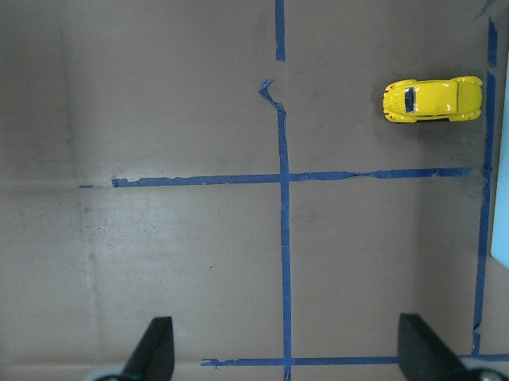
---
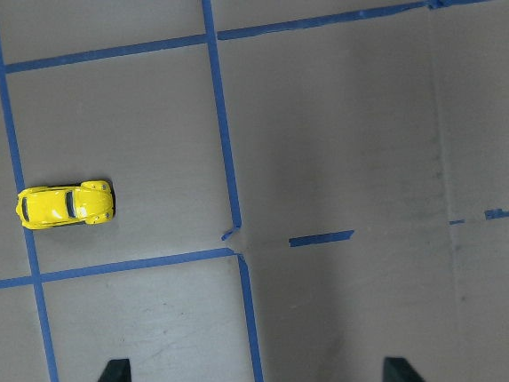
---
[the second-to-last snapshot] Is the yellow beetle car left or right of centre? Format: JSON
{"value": "right"}
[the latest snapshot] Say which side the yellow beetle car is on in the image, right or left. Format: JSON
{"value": "left"}
